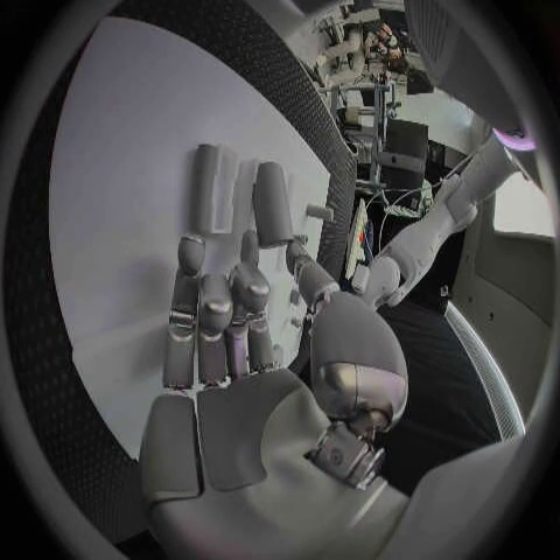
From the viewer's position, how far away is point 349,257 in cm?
114.7

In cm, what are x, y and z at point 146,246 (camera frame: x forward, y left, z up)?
(8.6, 9.0, 1.8)

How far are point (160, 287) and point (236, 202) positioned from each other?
0.09 metres

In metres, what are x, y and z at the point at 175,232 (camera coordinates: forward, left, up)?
(0.102, 0.076, 0.028)

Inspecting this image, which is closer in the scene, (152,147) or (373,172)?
(152,147)

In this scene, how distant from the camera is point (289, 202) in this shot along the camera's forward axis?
20.5cm

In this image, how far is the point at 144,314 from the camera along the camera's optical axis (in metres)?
0.09

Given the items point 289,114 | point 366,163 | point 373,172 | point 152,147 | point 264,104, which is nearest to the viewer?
point 152,147

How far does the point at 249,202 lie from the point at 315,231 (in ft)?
0.62

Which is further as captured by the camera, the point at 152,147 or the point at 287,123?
the point at 287,123

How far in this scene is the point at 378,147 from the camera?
0.81m

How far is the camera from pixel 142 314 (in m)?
0.09

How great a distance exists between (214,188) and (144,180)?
0.169 ft

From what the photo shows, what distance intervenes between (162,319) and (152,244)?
0.05 m

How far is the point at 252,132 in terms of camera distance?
0.13m

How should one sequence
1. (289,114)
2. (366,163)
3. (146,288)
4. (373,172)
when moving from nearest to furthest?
1. (146,288)
2. (289,114)
3. (373,172)
4. (366,163)

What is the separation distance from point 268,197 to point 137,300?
0.410 ft

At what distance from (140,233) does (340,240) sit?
50.6 cm

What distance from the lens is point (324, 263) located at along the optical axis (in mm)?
397

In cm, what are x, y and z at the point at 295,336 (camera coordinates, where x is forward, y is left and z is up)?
(36.0, -4.7, -11.0)

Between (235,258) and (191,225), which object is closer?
(191,225)

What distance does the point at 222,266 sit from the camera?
0.15m

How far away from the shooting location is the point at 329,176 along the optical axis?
1.014 feet
